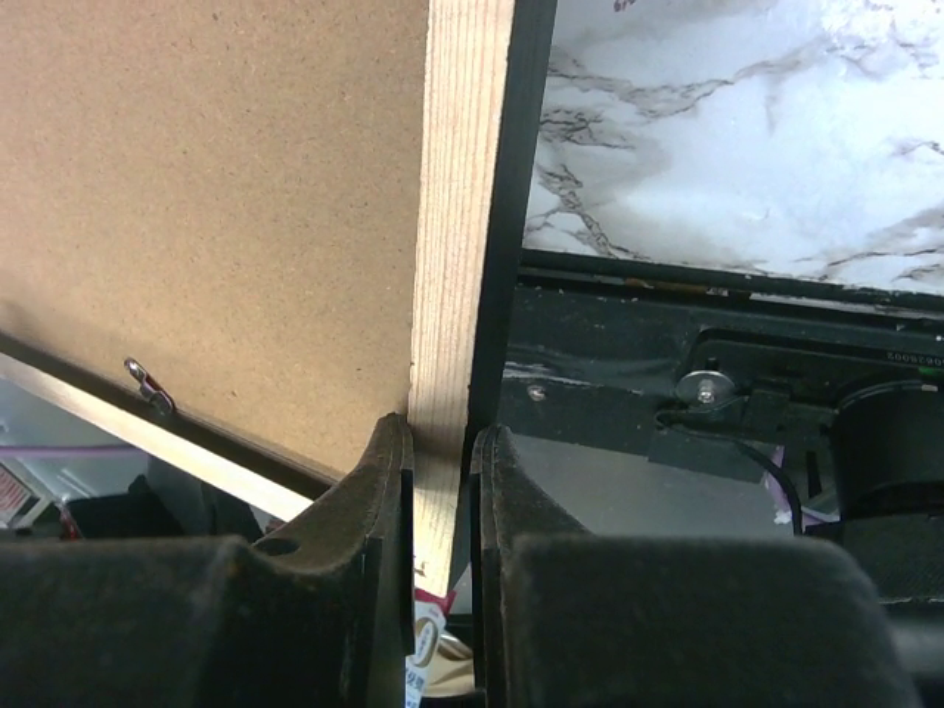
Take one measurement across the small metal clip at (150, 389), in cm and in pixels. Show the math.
Real size ≈ 2.2 cm
Opposite edges: (124, 363), (173, 412)
Apparent size = sqrt((173 - 124)^2 + (412 - 363)^2) = 69 px
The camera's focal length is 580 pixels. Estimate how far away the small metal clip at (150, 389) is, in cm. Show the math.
Depth = focal length * real size / apparent size = 580 * 2.2 / 69 = 18.5 cm
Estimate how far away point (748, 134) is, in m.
0.216
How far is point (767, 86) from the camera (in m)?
0.203
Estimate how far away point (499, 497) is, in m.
0.092
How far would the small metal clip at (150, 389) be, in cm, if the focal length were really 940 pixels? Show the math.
Depth = focal length * real size / apparent size = 940 * 2.2 / 69 = 30.0 cm
